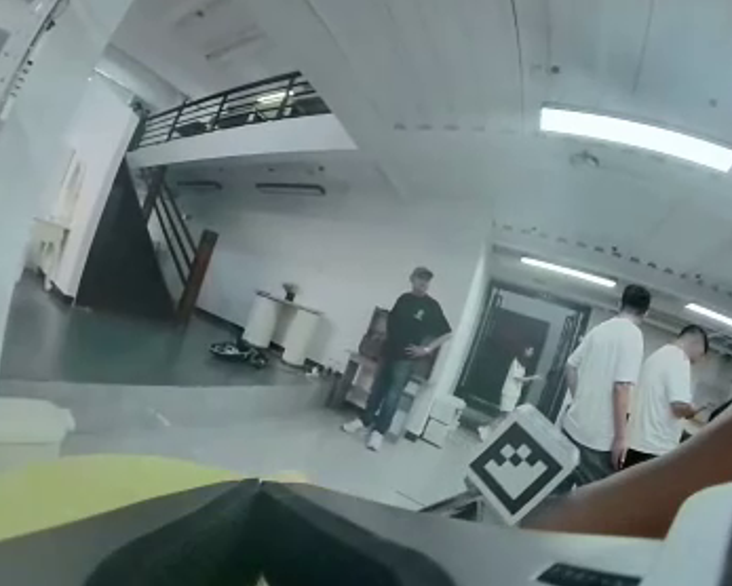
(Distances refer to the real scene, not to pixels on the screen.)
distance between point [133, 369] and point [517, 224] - 4.52m.
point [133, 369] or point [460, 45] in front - Point [133, 369].
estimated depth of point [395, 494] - 2.23m.
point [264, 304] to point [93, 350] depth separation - 2.54m.
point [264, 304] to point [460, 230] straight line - 2.64m.
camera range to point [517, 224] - 4.21m.
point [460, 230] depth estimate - 3.94m.
